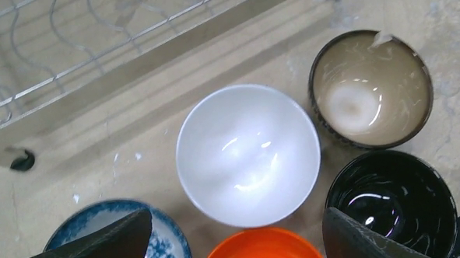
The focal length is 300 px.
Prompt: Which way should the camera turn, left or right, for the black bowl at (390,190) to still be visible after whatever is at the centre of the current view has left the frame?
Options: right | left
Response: right

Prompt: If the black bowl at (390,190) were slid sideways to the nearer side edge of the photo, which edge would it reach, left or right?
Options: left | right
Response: right

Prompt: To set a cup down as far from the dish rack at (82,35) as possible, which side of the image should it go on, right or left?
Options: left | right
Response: right

